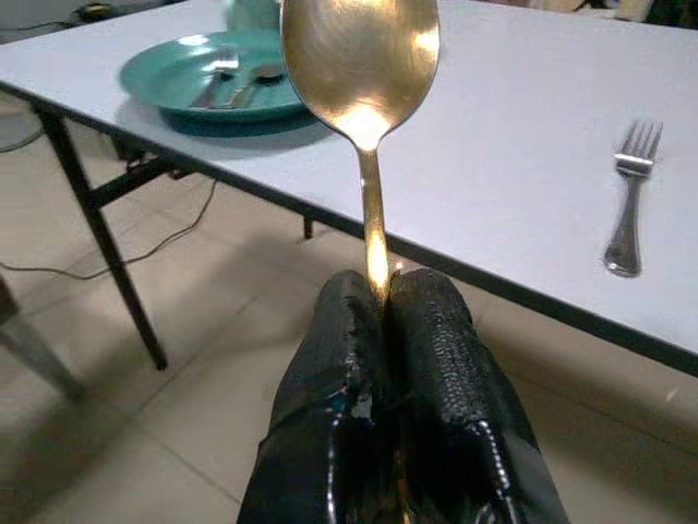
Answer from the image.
Looking at this photo, is the spot at pixel (274,132) or the spoon seen at (362,66) farther from where the picture was taken?
A) the spoon seen at (362,66)
B) the spot at pixel (274,132)

B

Is the spot at pixel (680,173) less than 70 centimetres out from the lens?
A) No
B) Yes

B

Estimate the camera's range to the spot at pixel (503,181).
A) 32.5 centimetres
B) 8.1 centimetres
C) 16.3 centimetres

A

Does the camera see the spot at pixel (393,294) from a shorter distance than the spot at pixel (638,173)?
A) No
B) Yes

B

If I drew a straight line from the spot at pixel (274,132) to the spoon seen at (362,66), how long would it be?
A) 18.6 centimetres
B) 53.3 centimetres
C) 26.4 centimetres
D) 37.5 centimetres

C

